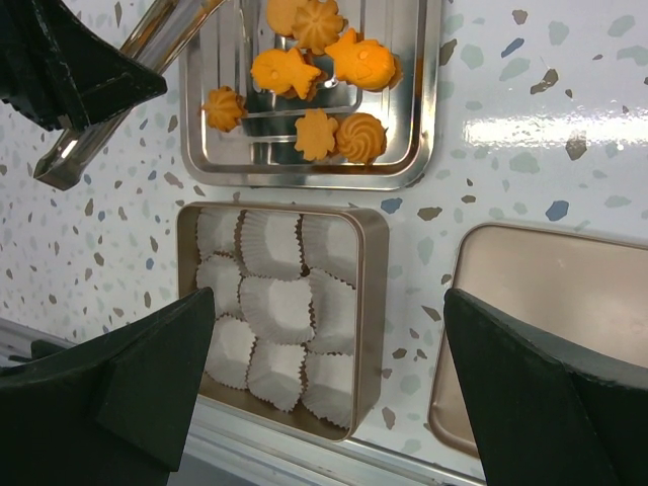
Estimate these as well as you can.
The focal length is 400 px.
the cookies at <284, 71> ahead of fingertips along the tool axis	25.2 cm
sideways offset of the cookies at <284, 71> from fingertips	4.0 cm left
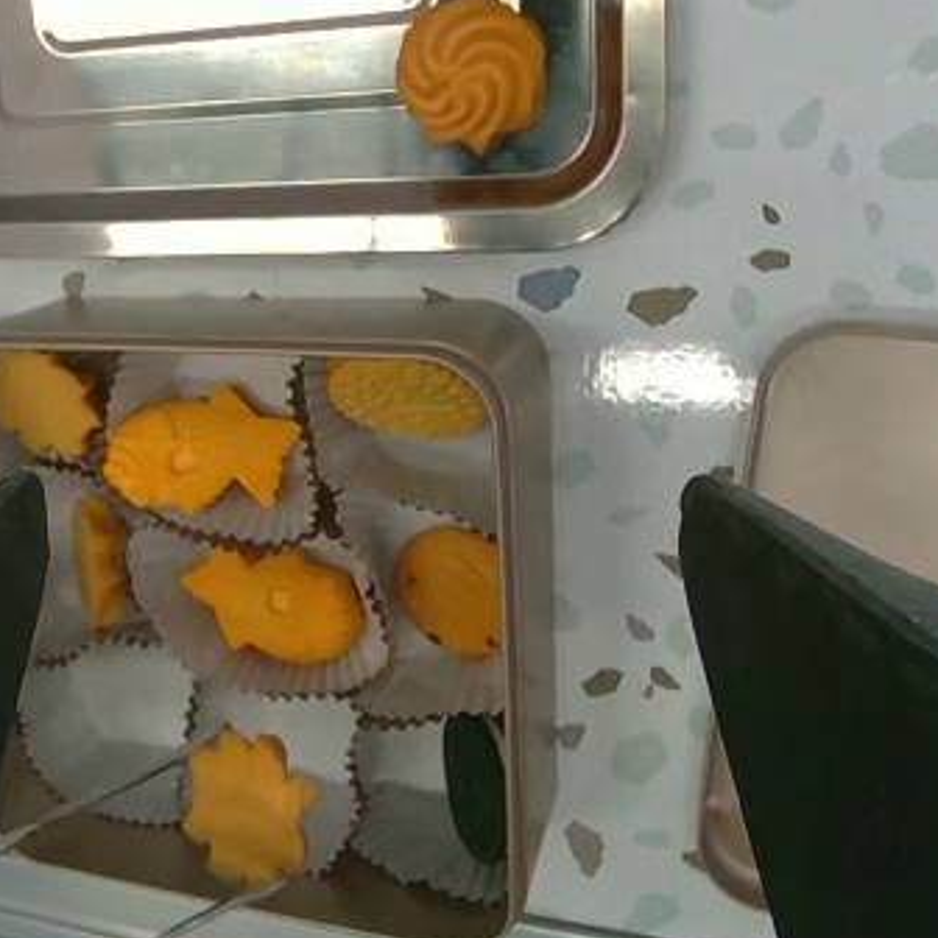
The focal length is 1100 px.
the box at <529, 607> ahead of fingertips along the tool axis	6.6 cm
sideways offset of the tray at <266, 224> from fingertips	3.1 cm left
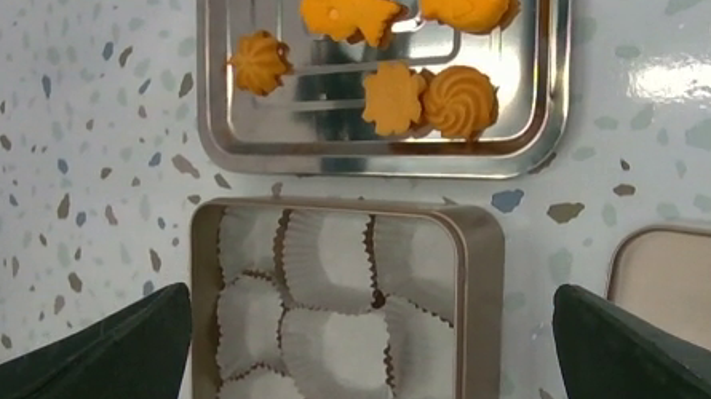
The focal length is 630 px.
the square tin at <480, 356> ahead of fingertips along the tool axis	7.3 cm
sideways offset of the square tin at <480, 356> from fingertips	5.5 cm right
